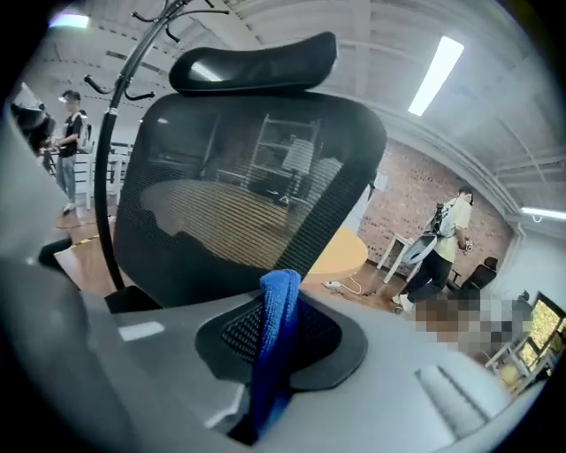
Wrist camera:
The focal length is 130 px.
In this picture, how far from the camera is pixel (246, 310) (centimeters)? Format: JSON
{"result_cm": 6.5}

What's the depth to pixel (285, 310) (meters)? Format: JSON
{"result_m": 0.080}

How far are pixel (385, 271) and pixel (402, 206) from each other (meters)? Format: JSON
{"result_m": 1.256}

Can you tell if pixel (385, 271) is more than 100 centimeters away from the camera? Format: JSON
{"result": true}

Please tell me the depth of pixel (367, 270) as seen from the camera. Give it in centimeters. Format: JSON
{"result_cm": 206.3}

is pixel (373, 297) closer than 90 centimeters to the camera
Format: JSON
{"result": false}

